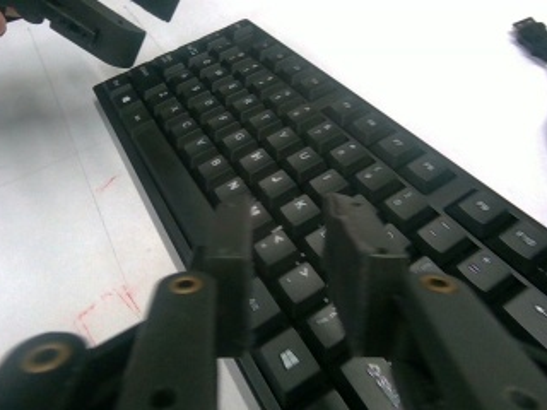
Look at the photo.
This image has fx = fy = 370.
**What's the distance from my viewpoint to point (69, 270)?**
Depth: 177 millimetres.

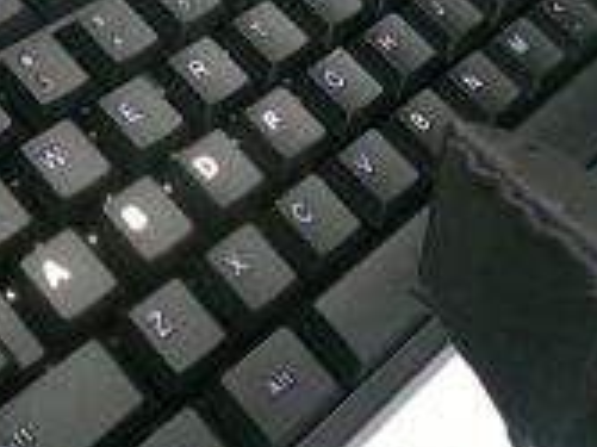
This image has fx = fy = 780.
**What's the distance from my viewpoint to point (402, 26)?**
Depth: 187 millimetres.

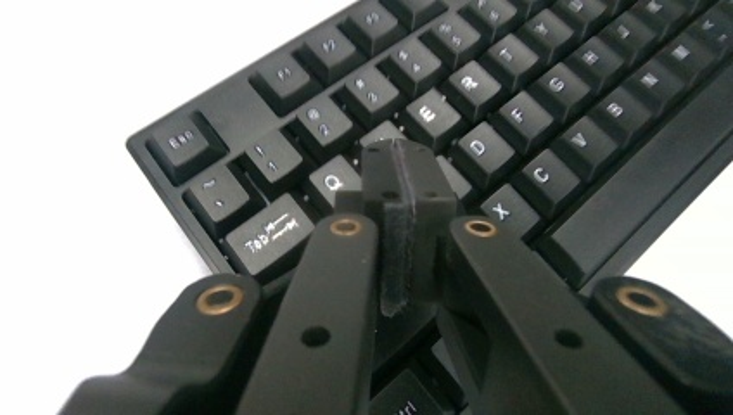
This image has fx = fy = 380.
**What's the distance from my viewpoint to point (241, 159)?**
Depth: 113 millimetres.

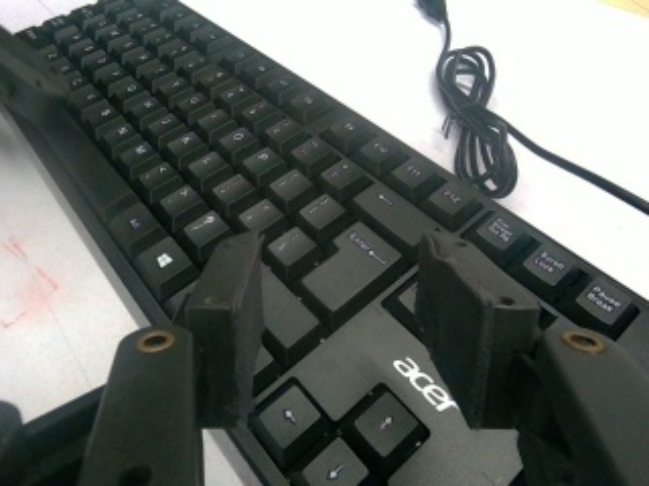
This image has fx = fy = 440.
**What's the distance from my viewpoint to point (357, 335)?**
Depth: 142 millimetres.

